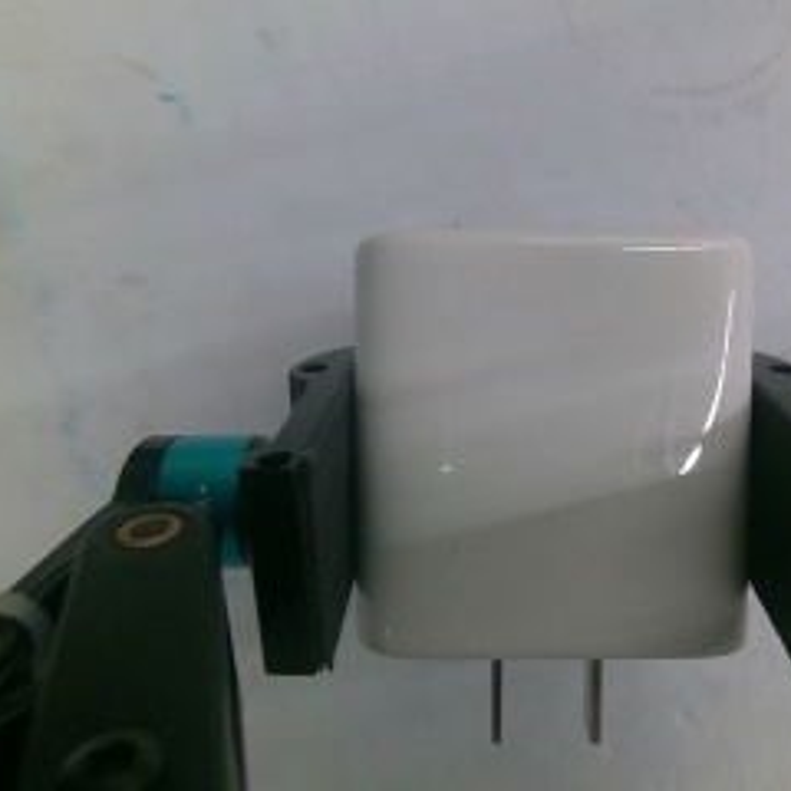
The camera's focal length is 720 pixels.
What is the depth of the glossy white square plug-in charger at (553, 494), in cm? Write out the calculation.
Actual span ≈ 5.1 cm
Edge pixels: (553, 238), (553, 657)
Span in the image = 657 - 238 = 419 px
Distance = focal length · actual span / span in the image = 720 · 5.1 / 419 = 8.8 cm
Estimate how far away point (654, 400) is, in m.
0.085
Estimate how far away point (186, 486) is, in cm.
8.3
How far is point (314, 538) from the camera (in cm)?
7.5
